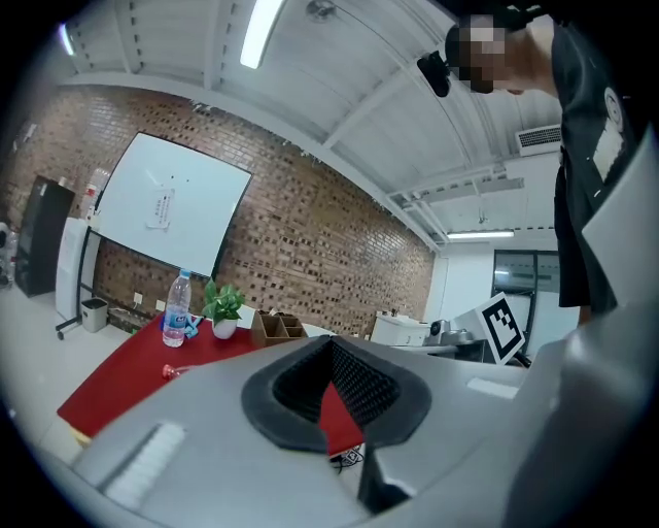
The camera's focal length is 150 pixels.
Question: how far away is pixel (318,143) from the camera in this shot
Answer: approx. 5.7 ft

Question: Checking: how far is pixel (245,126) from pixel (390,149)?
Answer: approx. 5.9 ft

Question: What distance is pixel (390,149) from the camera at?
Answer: approx. 5.7 ft

